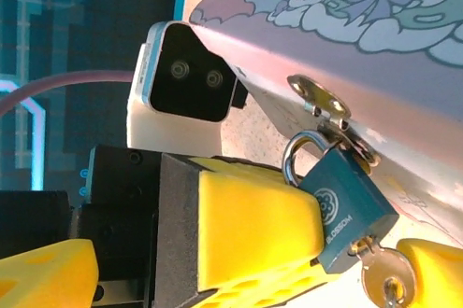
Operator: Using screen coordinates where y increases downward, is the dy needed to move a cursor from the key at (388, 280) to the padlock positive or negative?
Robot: negative
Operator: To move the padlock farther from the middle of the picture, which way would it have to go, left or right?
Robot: right
